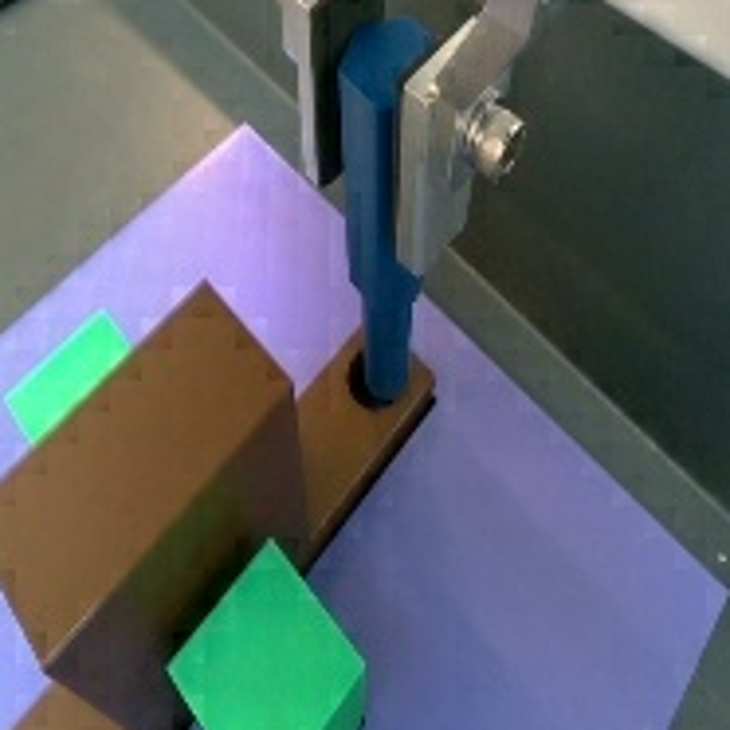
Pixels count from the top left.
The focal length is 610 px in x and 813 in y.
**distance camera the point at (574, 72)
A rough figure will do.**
Around 10 inches.

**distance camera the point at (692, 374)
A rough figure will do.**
Around 10 inches.

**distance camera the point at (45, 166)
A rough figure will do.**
Around 13 inches.

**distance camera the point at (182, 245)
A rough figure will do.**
Around 10 inches.

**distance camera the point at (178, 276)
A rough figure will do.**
Around 9 inches.

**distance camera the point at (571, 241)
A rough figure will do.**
Around 11 inches.

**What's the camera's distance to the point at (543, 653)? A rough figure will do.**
Around 7 inches.

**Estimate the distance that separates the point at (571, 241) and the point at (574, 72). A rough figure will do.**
Around 2 inches.

